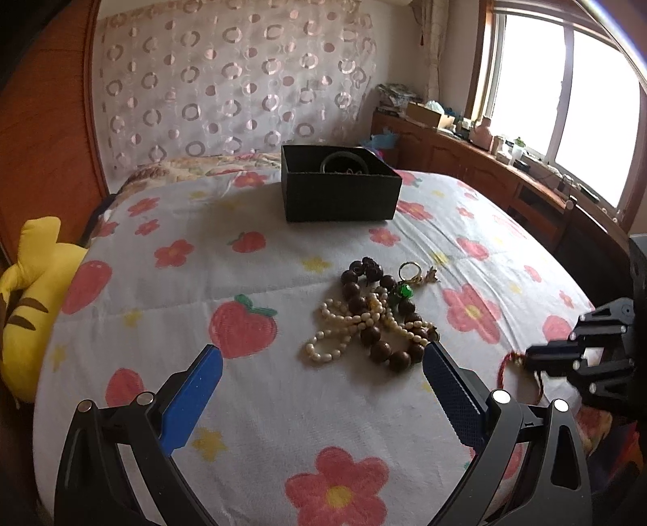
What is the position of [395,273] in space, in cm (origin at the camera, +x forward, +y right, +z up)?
(22.5, 6.7, 0.2)

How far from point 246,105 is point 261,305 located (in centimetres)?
204.3

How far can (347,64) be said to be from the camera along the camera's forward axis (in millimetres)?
1542

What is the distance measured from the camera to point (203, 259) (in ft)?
0.703

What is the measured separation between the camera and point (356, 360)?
0.515 feet

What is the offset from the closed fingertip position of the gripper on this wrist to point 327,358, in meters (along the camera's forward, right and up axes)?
(0.023, 0.003, -0.018)

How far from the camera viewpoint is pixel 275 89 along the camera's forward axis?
61.57 inches

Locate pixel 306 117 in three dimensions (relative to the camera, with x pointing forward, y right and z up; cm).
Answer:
(181.9, -14.4, 135.5)

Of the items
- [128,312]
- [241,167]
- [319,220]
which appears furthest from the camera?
[241,167]

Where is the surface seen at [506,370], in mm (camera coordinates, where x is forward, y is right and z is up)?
(151, 150, -77)

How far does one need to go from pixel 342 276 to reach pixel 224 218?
0.524ft

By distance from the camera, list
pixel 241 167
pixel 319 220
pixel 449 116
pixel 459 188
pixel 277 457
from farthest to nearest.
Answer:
pixel 449 116
pixel 241 167
pixel 459 188
pixel 319 220
pixel 277 457

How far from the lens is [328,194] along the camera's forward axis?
0.829 ft

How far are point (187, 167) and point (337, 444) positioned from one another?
1332 millimetres

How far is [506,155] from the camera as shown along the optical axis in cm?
109.0

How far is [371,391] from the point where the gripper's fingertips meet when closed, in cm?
4.9

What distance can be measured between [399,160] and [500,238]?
1826 mm

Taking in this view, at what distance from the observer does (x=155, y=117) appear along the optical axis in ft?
4.304

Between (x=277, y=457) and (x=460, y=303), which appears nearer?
(x=277, y=457)

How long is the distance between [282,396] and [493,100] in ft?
7.767

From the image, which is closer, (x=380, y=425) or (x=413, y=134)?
(x=380, y=425)

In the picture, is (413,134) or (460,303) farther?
(413,134)

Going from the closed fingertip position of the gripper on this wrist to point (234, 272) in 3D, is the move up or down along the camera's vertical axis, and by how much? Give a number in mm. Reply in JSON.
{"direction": "up", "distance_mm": 37}

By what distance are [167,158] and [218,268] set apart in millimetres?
2065

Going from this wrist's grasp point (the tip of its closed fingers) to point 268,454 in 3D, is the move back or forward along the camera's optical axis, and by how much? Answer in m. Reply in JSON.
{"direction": "back", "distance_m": 0.024}

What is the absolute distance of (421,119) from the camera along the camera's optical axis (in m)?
1.534

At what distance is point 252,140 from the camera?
1.814 m
